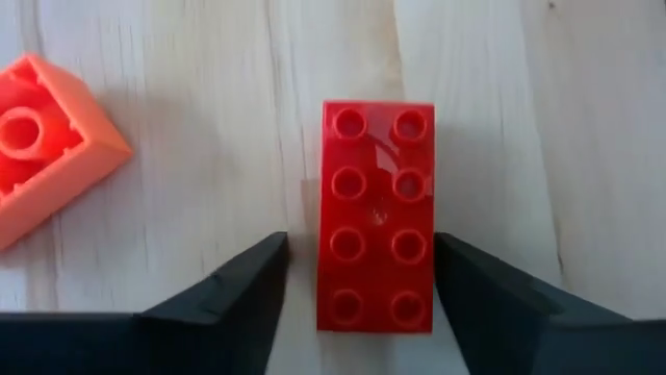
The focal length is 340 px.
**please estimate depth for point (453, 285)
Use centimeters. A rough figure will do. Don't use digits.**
Nine centimetres.

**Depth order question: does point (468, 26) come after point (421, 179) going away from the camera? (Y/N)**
Y.

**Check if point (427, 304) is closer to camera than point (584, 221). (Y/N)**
Y.

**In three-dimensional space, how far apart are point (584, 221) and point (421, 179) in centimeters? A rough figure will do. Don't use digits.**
Six centimetres.

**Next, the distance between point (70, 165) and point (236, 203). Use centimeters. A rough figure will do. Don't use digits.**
Four centimetres.

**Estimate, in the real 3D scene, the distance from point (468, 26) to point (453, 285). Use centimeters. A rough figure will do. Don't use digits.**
Eight centimetres.

